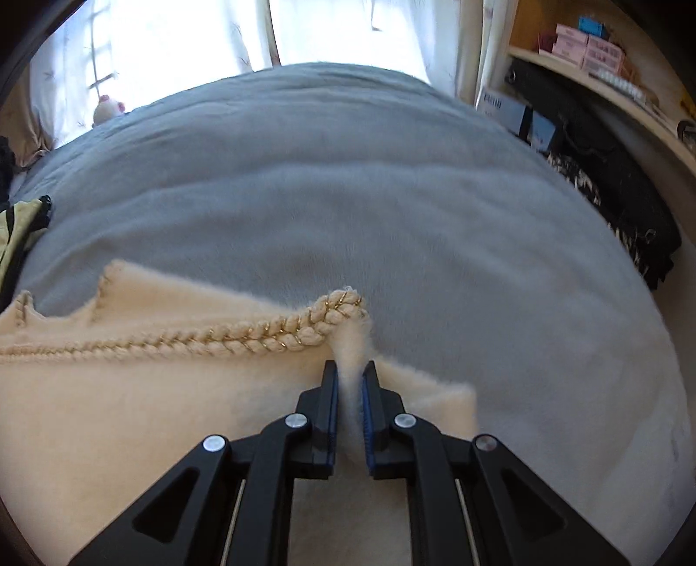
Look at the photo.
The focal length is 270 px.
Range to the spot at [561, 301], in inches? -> 6.4in
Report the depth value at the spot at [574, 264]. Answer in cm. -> 18.9cm
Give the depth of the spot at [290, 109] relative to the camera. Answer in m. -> 0.314m
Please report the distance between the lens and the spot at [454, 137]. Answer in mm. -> 306mm
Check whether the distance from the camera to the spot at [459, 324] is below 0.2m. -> Yes
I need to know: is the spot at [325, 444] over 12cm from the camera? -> No
